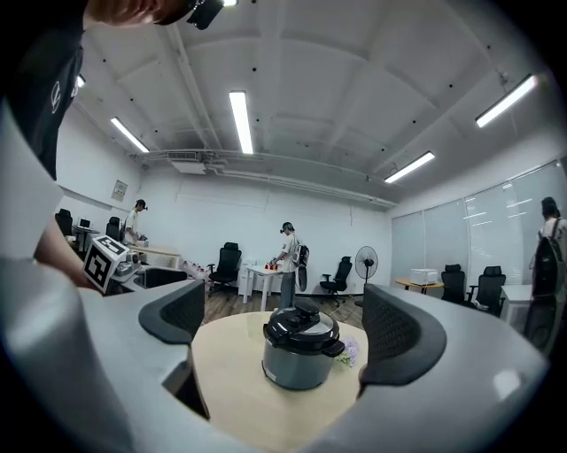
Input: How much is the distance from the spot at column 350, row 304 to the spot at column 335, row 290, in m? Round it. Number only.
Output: 0.57
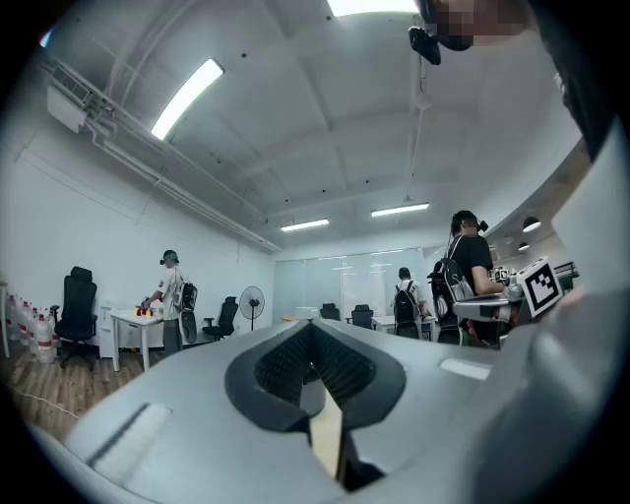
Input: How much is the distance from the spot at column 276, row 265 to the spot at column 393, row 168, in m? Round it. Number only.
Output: 4.57
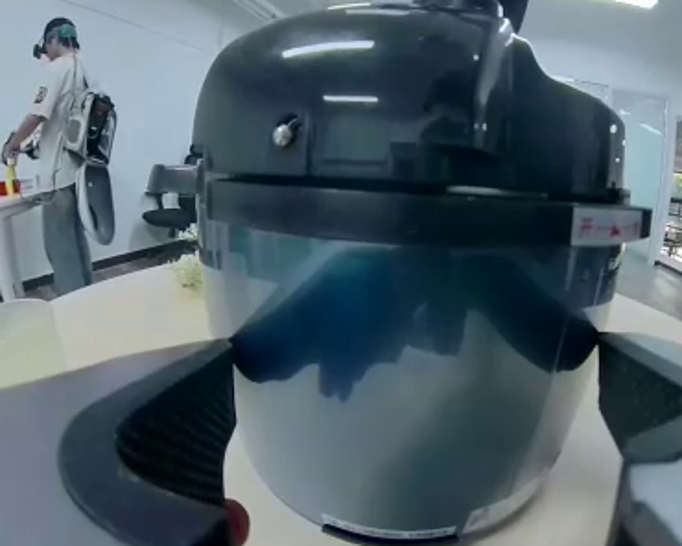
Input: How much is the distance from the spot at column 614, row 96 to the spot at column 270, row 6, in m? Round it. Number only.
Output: 4.67
